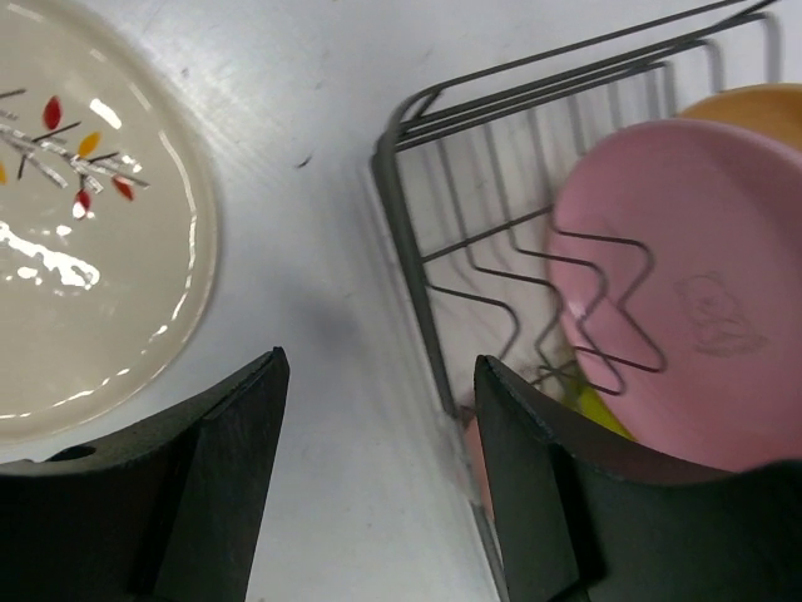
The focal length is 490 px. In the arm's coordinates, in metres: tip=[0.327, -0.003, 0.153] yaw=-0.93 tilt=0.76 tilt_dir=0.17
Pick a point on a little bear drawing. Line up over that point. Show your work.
Little bear drawing: pixel (724, 332)
Going straight down, the gripper lands at: (290, 283)
Error right in the image ≈ 0.178 m
Error up in the image ≈ -0.012 m
Image right, in the arm's axes = (cos(yaw), sin(yaw)) = (cos(-0.93), sin(-0.93)) = (0.598, -0.802)
Image up, in the arm's axes = (-sin(yaw), cos(yaw)) = (0.802, 0.598)
Move = error right · image right + error up · image up = 0.178 · (0.598, -0.802) + (-0.012) · (0.802, 0.598) = (0.097, -0.150) m
Target = tip + move = (0.327, -0.003) + (0.097, -0.150) = (0.424, -0.153) m
Distance to move = √(0.097² + (-0.150)²) = 0.179 m
Lined up already (within 0.02 m)? 0.179 ≥ 0.02, so no
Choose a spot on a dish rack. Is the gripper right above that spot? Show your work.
Dish rack: pixel (471, 163)
Going straight down, the gripper lands at: (290, 283)
Error right in the image ≈ 0.112 m
Error up in the image ≈ 0.069 m
Image right, in the arm's axes = (cos(yaw), sin(yaw)) = (cos(-0.93), sin(-0.93)) = (0.598, -0.802)
Image up, in the arm's axes = (-sin(yaw), cos(yaw)) = (0.802, 0.598)
Move = error right · image right + error up · image up = 0.112 · (0.598, -0.802) + 0.069 · (0.802, 0.598) = (0.122, -0.049) m
Target = tip + move = (0.327, -0.003) + (0.122, -0.049) = (0.449, -0.052) m
Distance to move = √(0.122² + (-0.049)²) = 0.131 m
Lined up (within 0.02 m)? 0.131 ≥ 0.02, so no
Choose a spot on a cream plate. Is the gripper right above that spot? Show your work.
Cream plate: pixel (109, 226)
Going straight down, the gripper lands at: (290, 283)
Error right in the image ≈ -0.086 m
Error up in the image ≈ 0.033 m
Image right, in the arm's axes = (cos(yaw), sin(yaw)) = (cos(-0.93), sin(-0.93)) = (0.598, -0.802)
Image up, in the arm's axes = (-sin(yaw), cos(yaw)) = (0.802, 0.598)
Move = error right · image right + error up · image up = -0.086 · (0.598, -0.802) + 0.033 · (0.802, 0.598) = (-0.025, 0.089) m
Target = tip + move = (0.327, -0.003) + (-0.025, 0.089) = (0.302, 0.086) m
Distance to move = √((-0.025)² + 0.089²) = 0.092 m
Lined up (within 0.02 m)? 0.092 ≥ 0.02, so no
